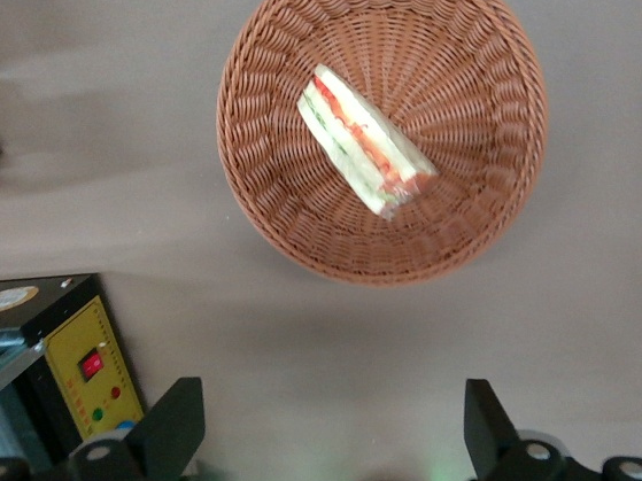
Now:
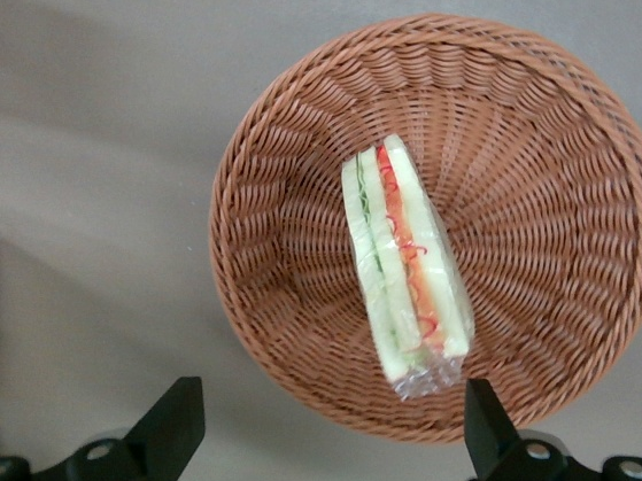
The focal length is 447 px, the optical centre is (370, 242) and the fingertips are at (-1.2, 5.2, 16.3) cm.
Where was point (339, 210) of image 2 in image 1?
[310, 137]
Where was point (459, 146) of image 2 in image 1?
[368, 51]
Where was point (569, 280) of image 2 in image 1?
[494, 110]
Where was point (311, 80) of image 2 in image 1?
[247, 53]
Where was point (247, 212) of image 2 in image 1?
[251, 167]
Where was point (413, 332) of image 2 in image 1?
[377, 176]
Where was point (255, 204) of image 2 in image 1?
[253, 159]
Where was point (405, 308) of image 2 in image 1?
[368, 165]
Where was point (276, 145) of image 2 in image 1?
[247, 111]
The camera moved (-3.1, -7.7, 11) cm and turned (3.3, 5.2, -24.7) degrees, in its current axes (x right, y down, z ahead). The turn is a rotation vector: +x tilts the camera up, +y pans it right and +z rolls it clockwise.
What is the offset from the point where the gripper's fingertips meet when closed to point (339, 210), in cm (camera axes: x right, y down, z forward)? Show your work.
Match in image 1: (310, 137)
Lens distortion: small
Corrected for the turn = (310, 137) rotated by (-3.3, -5.2, 24.7) degrees = (315, 138)
Shift in y = 138 - 210 = -72 px
Pixels from centre = 138 - 242 = -104 px
Depth = (focal length × move down - pixels from centre × move ahead) / shift = (447 × (-7.7) - (-104) × 11) / (-72) = (-3441.9 - (-1144)) / (-72) = -2297.9 / (-72) = 31.9 cm
Right of the camera = (x - centre x) × depth / focal length = (339 - 370) × 31.9 / 447 = -2.2 cm
Down from the camera = (y - centre y) × depth / focal length = (210 - 242) × 31.9 / 447 = -2.3 cm
Offset = (right, down, depth) - fingertips = (-2.2, -2.3, 31.9) - (-1.2, 5.2, 16.3) = (-1.0, -7.5, 15.6) cm
Would closing now pinch that exact spot? no
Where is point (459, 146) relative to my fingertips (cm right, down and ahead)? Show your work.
Match in image 1: (368, 51)
Lens distortion: small
Corrected for the turn = (368, 51) rotated by (-3.3, -5.2, 24.7) degrees = (402, 88)
Shift in y = 88 - 146 = -58 px
Pixels from centre = 88 - 242 = -154 px
Depth = (focal length × move down - pixels from centre × move ahead) / shift = (447 × (-7.7) - (-154) × 11) / (-58) = (-3441.9 - (-1694)) / (-58) = -1747.9 / (-58) = 30.1 cm
Right of the camera = (x - centre x) × depth / focal length = (459 - 370) × 30.1 / 447 = 6.0 cm
Down from the camera = (y - centre y) × depth / focal length = (146 - 242) × 30.1 / 447 = -6.5 cm
Offset = (right, down, depth) - fingertips = (6.0, -6.5, 30.1) - (-1.2, 5.2, 16.3) = (7.2, -11.7, 13.8) cm
Would closing now pinch that exact spot? no
